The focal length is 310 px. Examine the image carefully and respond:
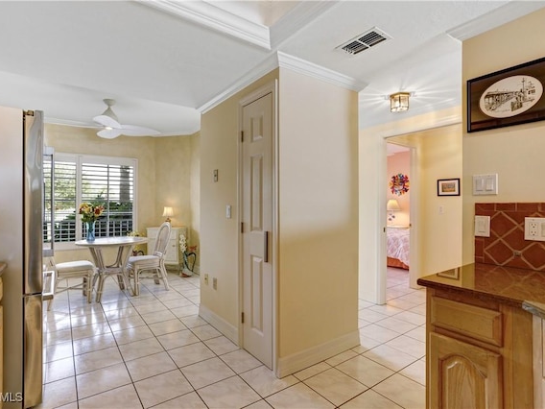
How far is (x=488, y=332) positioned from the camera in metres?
1.23

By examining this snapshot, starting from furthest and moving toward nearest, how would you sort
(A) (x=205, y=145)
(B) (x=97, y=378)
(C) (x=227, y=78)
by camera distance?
(A) (x=205, y=145), (C) (x=227, y=78), (B) (x=97, y=378)

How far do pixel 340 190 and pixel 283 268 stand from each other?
0.86 meters

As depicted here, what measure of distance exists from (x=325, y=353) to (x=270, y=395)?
67 centimetres

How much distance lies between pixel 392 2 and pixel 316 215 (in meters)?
1.47

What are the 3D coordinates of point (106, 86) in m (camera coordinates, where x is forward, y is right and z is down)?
(2.84, -1.56, -1.10)

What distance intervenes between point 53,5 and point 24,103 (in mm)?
3009

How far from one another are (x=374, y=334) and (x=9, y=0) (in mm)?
3661

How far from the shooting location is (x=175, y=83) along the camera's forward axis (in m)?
2.77

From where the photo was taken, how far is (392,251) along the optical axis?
240 inches

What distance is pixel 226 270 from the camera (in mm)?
2988

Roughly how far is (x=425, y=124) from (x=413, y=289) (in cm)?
244

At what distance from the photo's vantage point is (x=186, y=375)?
2271 mm

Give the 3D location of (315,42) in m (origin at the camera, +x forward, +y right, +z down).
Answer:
(2.10, 0.29, -1.09)

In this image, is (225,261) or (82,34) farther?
(225,261)

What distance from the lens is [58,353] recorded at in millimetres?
2556

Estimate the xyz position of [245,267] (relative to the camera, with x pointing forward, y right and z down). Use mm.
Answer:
(2687, -242, 549)

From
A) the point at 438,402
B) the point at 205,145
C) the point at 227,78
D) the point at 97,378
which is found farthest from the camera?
the point at 205,145

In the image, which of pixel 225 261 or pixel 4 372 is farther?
pixel 225 261

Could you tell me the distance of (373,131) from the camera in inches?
162

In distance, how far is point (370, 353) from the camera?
8.65ft

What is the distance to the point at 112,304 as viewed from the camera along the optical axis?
12.7 ft

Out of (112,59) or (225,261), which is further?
(225,261)
